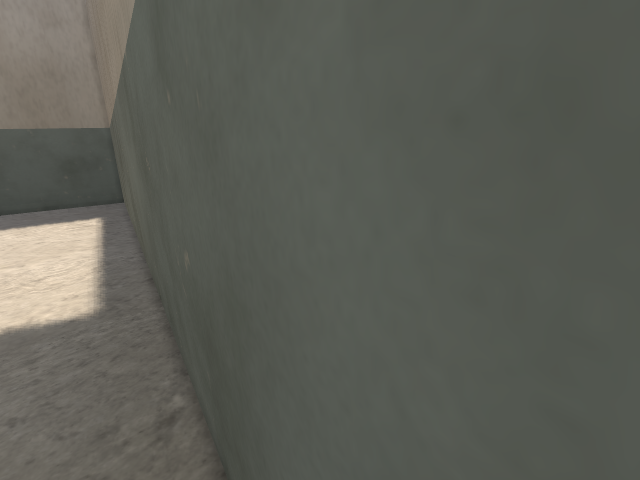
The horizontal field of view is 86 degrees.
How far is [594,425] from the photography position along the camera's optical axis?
0.073 meters

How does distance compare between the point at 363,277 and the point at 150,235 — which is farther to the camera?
the point at 150,235

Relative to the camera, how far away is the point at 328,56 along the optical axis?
5.15 inches

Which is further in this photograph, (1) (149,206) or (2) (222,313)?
(1) (149,206)

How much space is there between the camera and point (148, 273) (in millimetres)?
1521

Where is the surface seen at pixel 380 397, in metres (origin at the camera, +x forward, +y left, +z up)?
(0.141, -0.025, -0.065)

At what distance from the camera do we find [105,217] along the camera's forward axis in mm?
2841

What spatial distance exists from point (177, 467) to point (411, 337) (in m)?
0.656

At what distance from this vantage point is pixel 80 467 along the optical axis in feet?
1.965

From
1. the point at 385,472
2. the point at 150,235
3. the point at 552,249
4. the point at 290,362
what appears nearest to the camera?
the point at 552,249

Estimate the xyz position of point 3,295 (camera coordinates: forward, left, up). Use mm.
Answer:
(1345, 1243, -218)

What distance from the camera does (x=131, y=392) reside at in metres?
0.779

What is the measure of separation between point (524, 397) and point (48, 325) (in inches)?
54.63

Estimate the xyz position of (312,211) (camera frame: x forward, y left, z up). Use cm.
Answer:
(16.3, 0.4, 1.4)

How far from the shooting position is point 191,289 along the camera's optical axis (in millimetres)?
544

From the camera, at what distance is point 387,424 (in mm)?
140

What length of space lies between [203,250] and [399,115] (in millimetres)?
345

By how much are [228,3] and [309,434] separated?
0.270 metres

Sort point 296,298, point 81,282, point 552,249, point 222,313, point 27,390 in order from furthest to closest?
point 81,282
point 27,390
point 222,313
point 296,298
point 552,249

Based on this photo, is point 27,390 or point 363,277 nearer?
point 363,277

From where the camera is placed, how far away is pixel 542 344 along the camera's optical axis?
8.0 centimetres

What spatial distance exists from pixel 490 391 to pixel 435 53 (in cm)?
9.3

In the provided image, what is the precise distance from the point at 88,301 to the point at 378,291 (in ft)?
4.741
